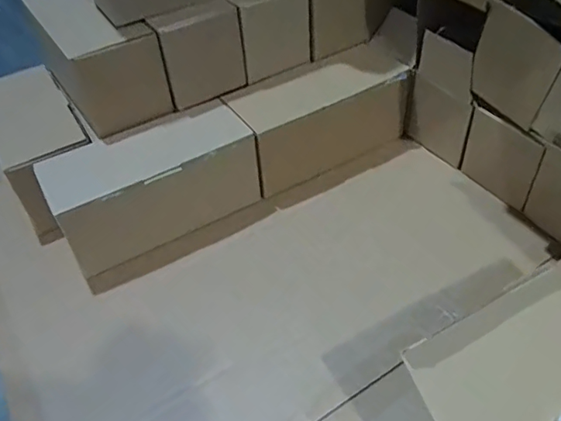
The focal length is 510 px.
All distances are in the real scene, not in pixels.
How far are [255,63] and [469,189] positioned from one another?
0.991ft

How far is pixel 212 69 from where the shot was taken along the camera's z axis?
62.4 centimetres

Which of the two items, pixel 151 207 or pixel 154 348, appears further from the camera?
pixel 151 207

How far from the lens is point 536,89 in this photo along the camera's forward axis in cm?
49.2

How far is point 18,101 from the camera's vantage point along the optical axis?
77.3 centimetres

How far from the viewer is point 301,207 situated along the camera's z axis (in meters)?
0.603

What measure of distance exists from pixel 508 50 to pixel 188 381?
0.436 metres

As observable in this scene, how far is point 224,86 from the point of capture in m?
0.657

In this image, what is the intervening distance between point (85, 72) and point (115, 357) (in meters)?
0.285

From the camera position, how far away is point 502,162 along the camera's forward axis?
0.582m

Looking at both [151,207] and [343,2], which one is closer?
[151,207]

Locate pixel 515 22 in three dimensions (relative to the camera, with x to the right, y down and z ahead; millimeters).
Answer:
(221, -177, 480)

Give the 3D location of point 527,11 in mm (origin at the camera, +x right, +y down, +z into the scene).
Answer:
(221, -179, 459)

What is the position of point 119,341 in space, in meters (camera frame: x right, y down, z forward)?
(-0.154, 0.125, 0.488)

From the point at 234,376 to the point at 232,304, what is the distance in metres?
0.074

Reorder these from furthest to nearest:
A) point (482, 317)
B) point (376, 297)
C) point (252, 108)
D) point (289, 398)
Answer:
point (252, 108), point (376, 297), point (289, 398), point (482, 317)

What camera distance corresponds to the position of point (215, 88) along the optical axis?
65.0 centimetres

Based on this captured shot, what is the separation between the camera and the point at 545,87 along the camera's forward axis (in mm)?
482

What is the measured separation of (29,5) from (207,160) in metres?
0.364

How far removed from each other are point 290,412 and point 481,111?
38.0cm

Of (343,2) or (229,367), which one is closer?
(229,367)

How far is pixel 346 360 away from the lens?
464mm

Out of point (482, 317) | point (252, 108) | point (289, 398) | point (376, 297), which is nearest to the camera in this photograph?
point (482, 317)
